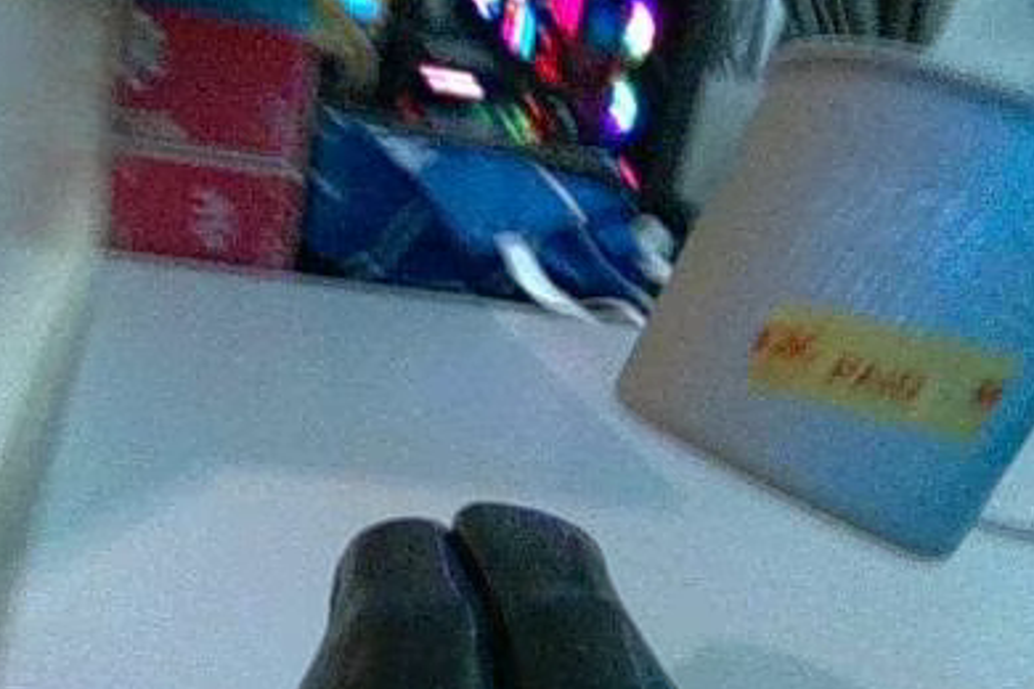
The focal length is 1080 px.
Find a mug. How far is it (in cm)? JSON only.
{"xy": [897, 290], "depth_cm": 20.3}
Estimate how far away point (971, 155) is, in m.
0.195
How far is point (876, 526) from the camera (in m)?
0.216
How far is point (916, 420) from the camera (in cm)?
20.8
